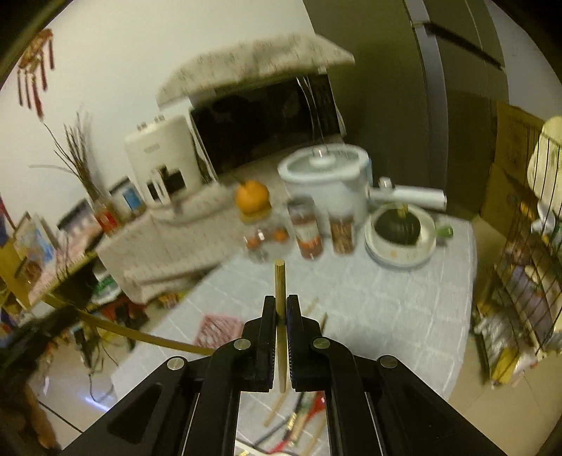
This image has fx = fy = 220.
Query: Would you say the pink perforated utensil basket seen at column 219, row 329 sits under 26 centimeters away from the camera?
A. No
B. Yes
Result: A
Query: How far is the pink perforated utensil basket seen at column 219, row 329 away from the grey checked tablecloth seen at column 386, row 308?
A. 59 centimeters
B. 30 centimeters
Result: B
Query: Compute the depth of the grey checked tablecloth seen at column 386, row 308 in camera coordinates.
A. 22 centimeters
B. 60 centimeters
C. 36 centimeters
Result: C
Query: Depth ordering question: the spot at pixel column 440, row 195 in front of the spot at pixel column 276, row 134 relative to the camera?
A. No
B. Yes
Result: B
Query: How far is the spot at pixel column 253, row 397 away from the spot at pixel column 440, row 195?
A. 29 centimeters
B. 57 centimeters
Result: B
